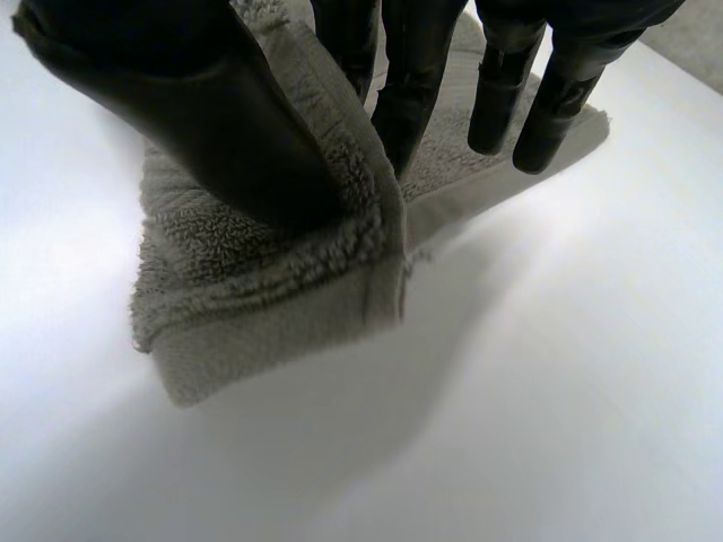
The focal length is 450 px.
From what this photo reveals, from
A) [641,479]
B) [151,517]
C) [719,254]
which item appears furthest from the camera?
[719,254]

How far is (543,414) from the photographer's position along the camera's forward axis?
20.2cm

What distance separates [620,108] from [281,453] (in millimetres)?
398

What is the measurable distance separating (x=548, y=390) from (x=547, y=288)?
0.176 feet

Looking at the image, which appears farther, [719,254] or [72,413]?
[719,254]

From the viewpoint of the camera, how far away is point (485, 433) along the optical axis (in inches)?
7.53

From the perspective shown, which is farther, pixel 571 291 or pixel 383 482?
pixel 571 291

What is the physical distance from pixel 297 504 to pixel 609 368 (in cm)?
16.5

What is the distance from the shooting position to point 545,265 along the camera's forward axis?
9.44 inches

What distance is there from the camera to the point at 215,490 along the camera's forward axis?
0.513 ft

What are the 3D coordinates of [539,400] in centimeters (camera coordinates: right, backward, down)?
(8.4, -20.5, 6.2)

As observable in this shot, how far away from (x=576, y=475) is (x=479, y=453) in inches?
1.78

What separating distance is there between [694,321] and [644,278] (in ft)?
0.122

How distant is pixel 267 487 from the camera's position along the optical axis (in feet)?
0.527

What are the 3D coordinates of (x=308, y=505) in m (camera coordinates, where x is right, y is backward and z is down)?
(-0.018, -0.161, 0.087)

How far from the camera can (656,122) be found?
392 mm

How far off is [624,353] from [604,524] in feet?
0.279

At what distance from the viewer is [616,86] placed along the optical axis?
41.7 cm

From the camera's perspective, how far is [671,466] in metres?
0.206

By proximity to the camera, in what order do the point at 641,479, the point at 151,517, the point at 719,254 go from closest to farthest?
1. the point at 151,517
2. the point at 641,479
3. the point at 719,254

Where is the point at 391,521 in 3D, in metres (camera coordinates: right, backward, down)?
(0.013, -0.165, 0.095)

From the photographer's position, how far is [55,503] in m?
0.145
